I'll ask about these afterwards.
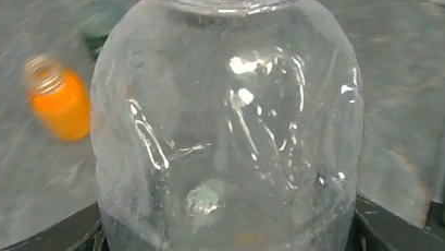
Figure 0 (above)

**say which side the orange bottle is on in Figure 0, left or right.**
left

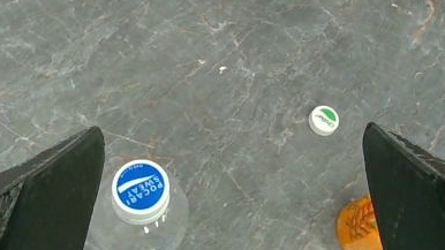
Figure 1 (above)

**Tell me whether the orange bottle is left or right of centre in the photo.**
right

